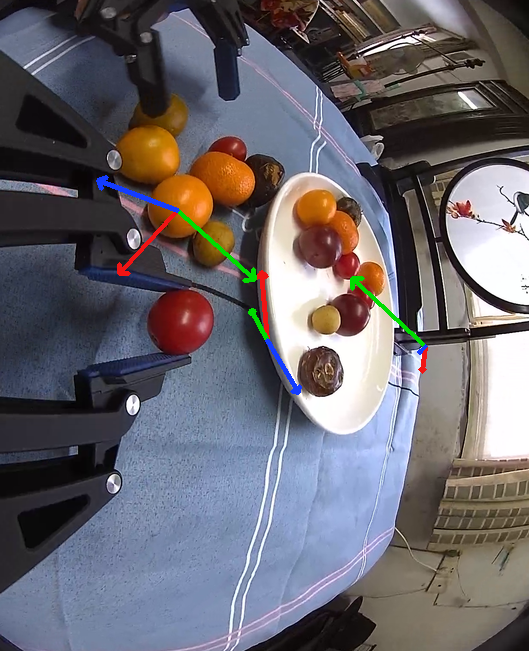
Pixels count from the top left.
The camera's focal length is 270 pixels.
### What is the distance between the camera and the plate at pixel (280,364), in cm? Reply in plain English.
The distance from the camera to the plate at pixel (280,364) is 16.2 centimetres.

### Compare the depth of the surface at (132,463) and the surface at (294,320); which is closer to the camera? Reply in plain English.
Of the surface at (132,463) and the surface at (294,320), the lower depth value goes to the surface at (132,463).

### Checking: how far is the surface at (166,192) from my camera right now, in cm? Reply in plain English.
The surface at (166,192) appears at a camera distance of 12.0 centimetres.

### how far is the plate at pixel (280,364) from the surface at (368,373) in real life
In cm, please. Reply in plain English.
The estimated distance from the plate at pixel (280,364) to the surface at (368,373) is 17.9 centimetres.

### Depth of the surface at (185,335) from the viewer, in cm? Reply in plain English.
The range from the camera to the surface at (185,335) is 10.5 centimetres.

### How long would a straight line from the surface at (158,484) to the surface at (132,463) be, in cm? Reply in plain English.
The straight-line distance between the surface at (158,484) and the surface at (132,463) is 2.1 centimetres.

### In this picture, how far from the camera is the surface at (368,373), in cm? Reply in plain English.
Measured from the camera, the surface at (368,373) is 29.6 centimetres away.

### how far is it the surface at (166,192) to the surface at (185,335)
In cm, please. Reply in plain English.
The distance separating the surface at (166,192) and the surface at (185,335) is roughly 7.8 centimetres.

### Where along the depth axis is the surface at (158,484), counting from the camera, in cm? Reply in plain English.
As far as I can tell, the surface at (158,484) is 12.2 centimetres from the camera.

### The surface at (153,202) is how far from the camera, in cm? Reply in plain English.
In camera coordinates, the surface at (153,202) has a depth of 12.3 centimetres.

